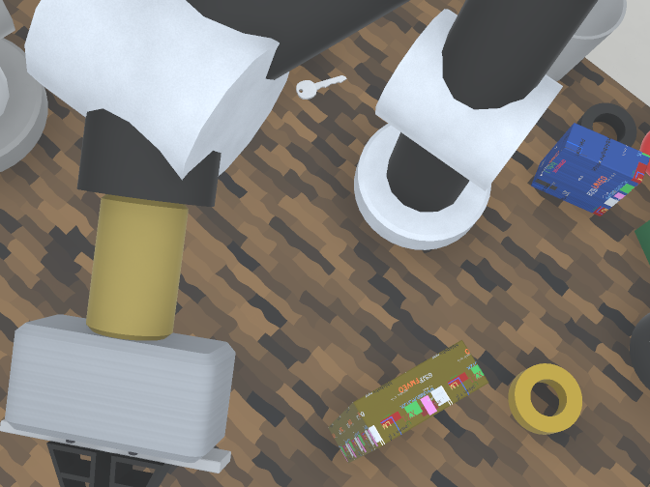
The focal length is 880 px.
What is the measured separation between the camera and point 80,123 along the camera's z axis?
0.818 m

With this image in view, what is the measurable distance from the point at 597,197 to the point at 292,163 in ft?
0.922

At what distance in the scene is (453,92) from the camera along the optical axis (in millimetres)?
611

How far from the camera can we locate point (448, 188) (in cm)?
73.4

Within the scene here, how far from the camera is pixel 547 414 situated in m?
0.778

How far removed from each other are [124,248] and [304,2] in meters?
0.149

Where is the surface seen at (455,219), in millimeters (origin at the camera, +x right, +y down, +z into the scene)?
(116, -21, 787)

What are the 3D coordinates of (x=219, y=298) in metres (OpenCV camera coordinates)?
(-0.095, 0.049, 0.780)

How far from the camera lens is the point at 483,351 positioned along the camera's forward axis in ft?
2.590

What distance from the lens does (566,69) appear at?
84.3cm

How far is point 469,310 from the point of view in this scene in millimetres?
800

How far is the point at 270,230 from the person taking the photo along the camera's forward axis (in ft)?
2.638

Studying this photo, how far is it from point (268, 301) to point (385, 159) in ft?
0.547

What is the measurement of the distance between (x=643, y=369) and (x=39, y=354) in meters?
0.548

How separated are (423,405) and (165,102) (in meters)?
0.297

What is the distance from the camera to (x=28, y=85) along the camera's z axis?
0.786 meters

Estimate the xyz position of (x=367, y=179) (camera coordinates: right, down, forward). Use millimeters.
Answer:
(38, -58, 791)
